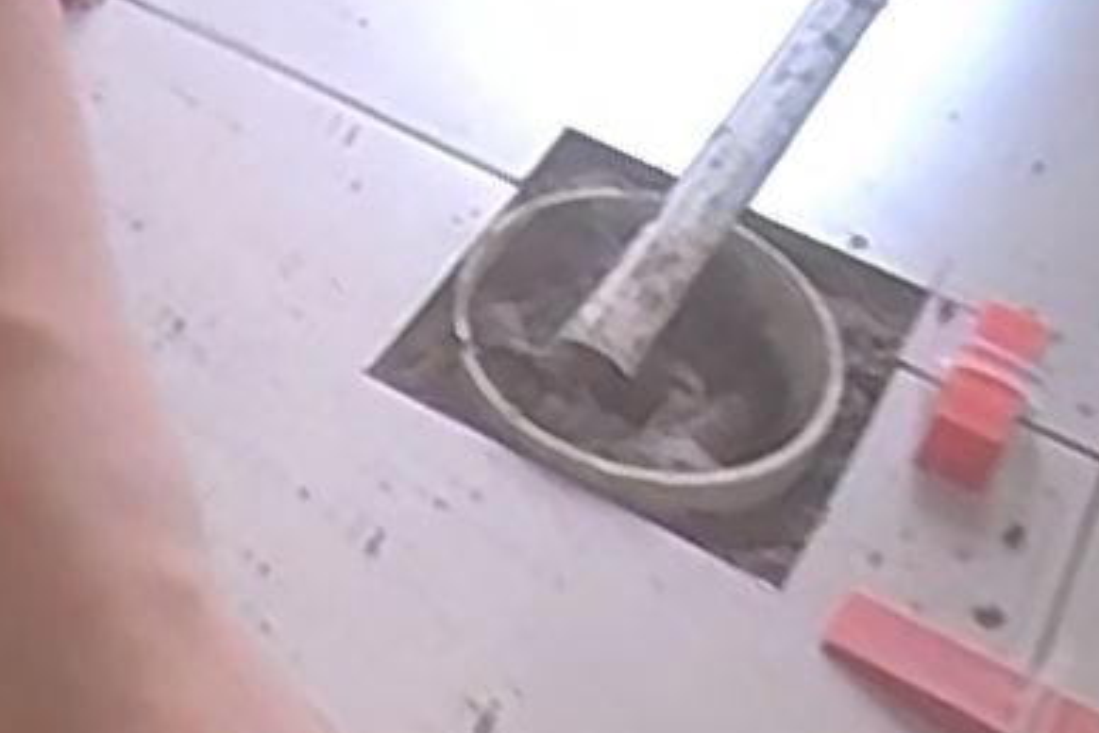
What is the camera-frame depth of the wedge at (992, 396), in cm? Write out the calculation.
Opposite edges: (1018, 305), (948, 481)
True size across the line of sight ≈ 5.3 cm
Apparent size = √((1018 − 948)² + (481 − 305)²) = 189 px
Focal length ≈ 1750 px
Depth = focal length × true size / apparent size = 1750 × 5.3 / 189 = 49.1 cm
